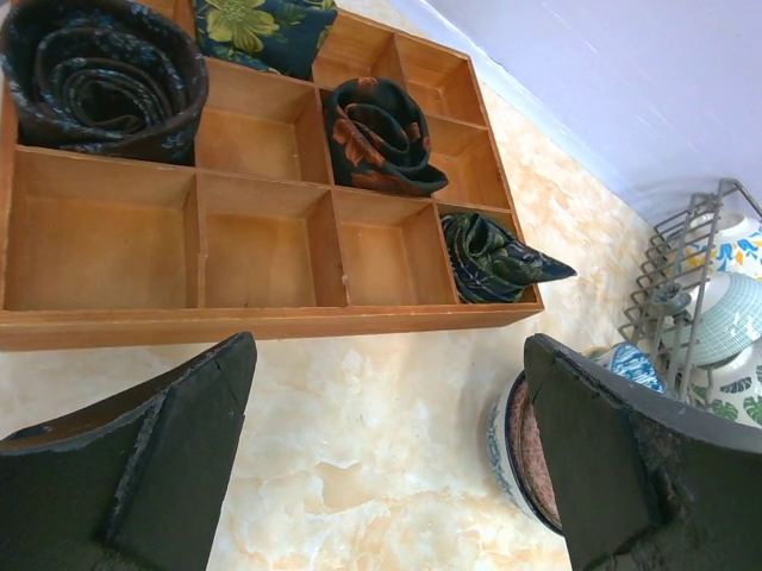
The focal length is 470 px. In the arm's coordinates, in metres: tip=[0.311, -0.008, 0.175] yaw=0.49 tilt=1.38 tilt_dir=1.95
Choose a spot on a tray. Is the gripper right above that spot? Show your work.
Tray: at (125, 252)
Going straight down, the gripper lands at: (255, 428)
Offset right in the picture ~ -0.090 m
Offset up in the picture ~ 0.088 m
Picture right, in the arm's axes = (cos(yaw), sin(yaw)) = (cos(0.49), sin(0.49)) = (0.882, 0.471)
Picture up, in the arm's axes = (-sin(yaw), cos(yaw)) = (-0.471, 0.882)
Move = offset right * picture right + offset up * picture up = -0.090 * (0.882, 0.471) + 0.088 * (-0.471, 0.882) = (-0.121, 0.035) m
New position = tip + move = (0.311, -0.008) + (-0.121, 0.035) = (0.190, 0.027) m
Distance to move = sqrt((-0.121)**2 + 0.035**2) = 0.126 m
Lined up (within 0.02 m)? 0.126 >= 0.02, so no
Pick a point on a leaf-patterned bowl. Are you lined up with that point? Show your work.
Leaf-patterned bowl: at (731, 395)
Going straight down, the gripper lands at: (255, 428)
Offset right in the picture ~ 0.420 m
Offset up in the picture ~ 0.059 m
Picture right, in the arm's axes = (cos(yaw), sin(yaw)) = (cos(0.49), sin(0.49)) = (0.882, 0.471)
Picture up, in the arm's axes = (-sin(yaw), cos(yaw)) = (-0.471, 0.882)
Move = offset right * picture right + offset up * picture up = 0.420 * (0.882, 0.471) + 0.059 * (-0.471, 0.882) = (0.343, 0.250) m
New position = tip + move = (0.311, -0.008) + (0.343, 0.250) = (0.654, 0.242) m
Distance to move = sqrt(0.343**2 + 0.250**2) = 0.424 m
Lined up (within 0.02 m)? 0.424 >= 0.02, so no
